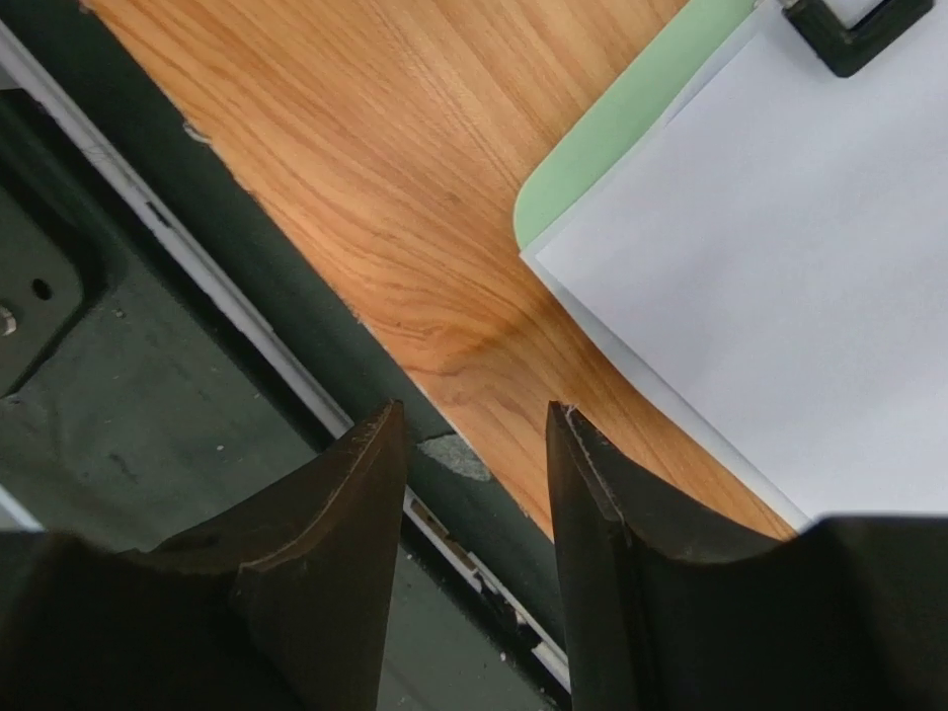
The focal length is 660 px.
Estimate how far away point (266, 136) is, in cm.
15.0
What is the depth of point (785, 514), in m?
0.154
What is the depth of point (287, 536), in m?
0.076
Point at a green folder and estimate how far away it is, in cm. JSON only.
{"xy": [652, 79], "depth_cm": 12.3}
